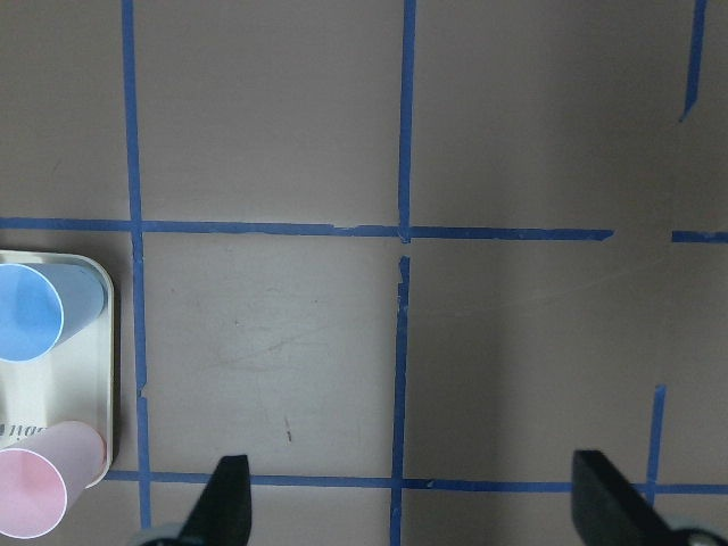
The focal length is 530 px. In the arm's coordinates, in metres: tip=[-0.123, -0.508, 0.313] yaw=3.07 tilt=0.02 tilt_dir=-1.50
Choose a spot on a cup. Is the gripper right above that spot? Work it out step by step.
Cup: pixel (31, 465)
Going straight down, the gripper lands at: (385, 307)
Offset right in the image ≈ -0.313 m
Offset up in the image ≈ -0.131 m
Image right, in the arm's axes = (cos(yaw), sin(yaw)) = (cos(3.07), sin(3.07)) = (-0.997, 0.072)
Image up, in the arm's axes = (-sin(yaw), cos(yaw)) = (-0.072, -0.997)
Move = offset right × image right + offset up × image up = -0.313 × (-0.997, 0.072) + (-0.131) × (-0.072, -0.997) = (0.321, 0.108) m
Goal = tip + move = (-0.123, -0.508) + (0.321, 0.108) = (0.198, -0.400) m
Length of the move = √(0.321² + 0.108²) = 0.339 m
Lined up (within 0.02 m)? 0.339 ≥ 0.02, so no
